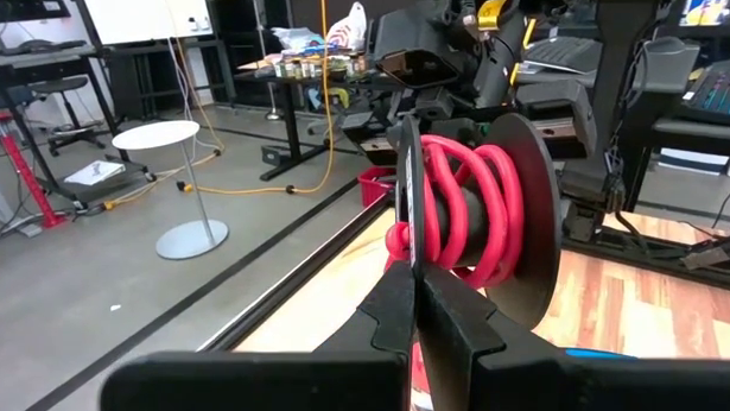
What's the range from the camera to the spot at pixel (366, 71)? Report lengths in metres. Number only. 2.322
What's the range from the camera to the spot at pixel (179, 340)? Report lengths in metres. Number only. 1.595
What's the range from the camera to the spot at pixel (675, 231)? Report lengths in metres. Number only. 0.666
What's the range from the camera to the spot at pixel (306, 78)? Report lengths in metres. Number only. 2.338
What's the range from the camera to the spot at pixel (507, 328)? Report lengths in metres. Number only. 0.064
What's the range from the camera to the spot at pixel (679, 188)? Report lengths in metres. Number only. 2.357
